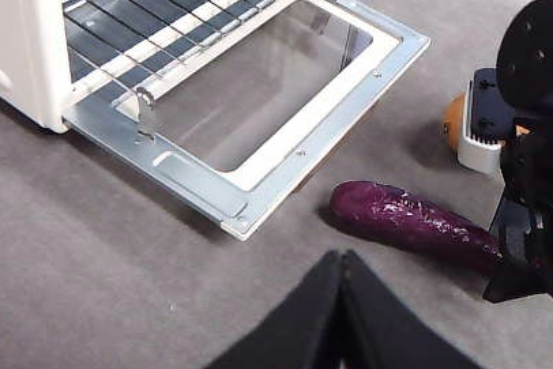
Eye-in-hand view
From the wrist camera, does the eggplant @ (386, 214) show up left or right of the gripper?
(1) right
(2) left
1
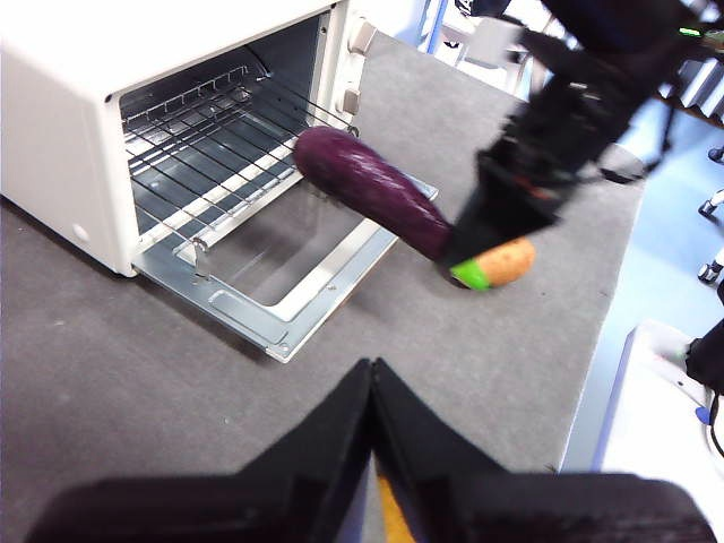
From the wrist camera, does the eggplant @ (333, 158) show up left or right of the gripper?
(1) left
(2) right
1
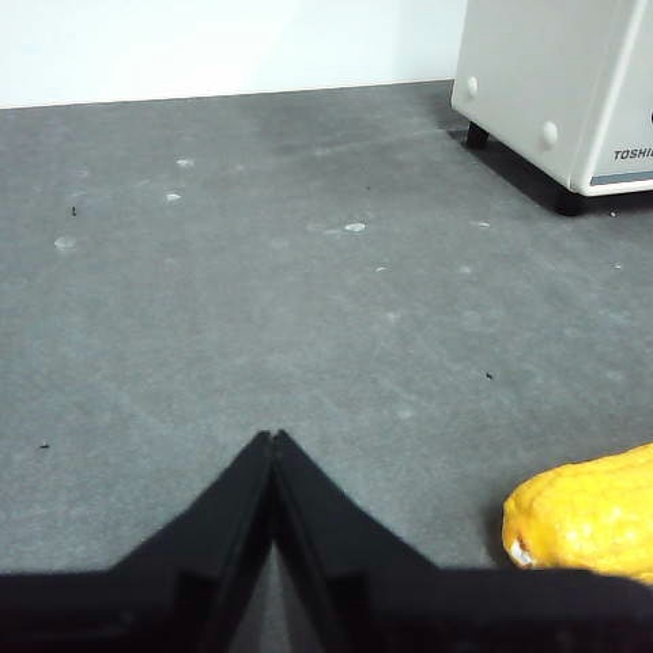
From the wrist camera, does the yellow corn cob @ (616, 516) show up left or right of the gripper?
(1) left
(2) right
2
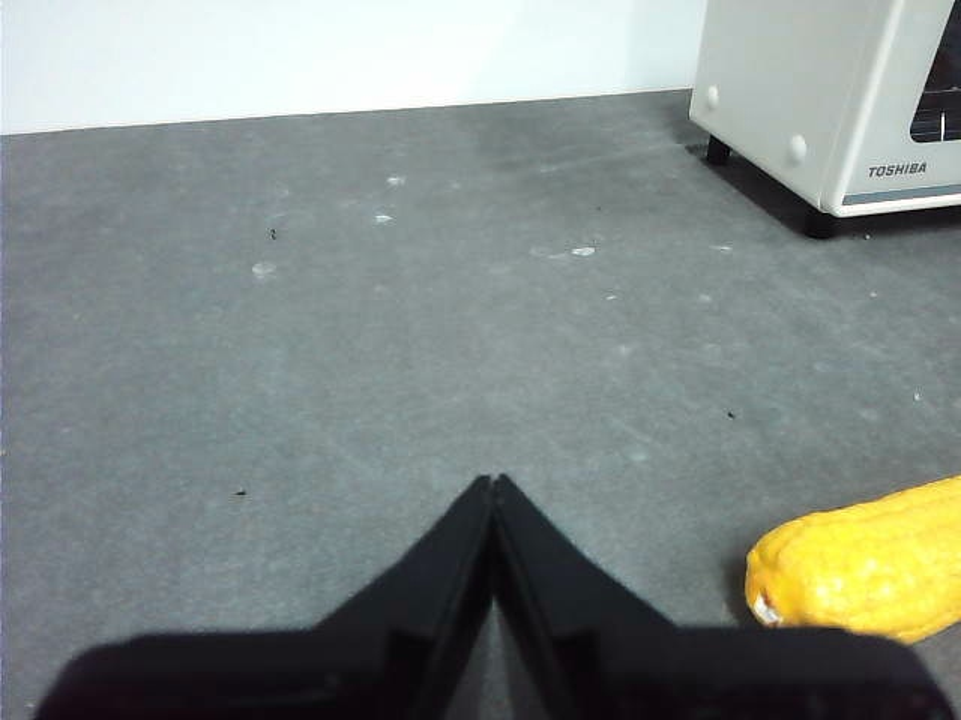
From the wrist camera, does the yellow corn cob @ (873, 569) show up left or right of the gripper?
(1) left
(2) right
2
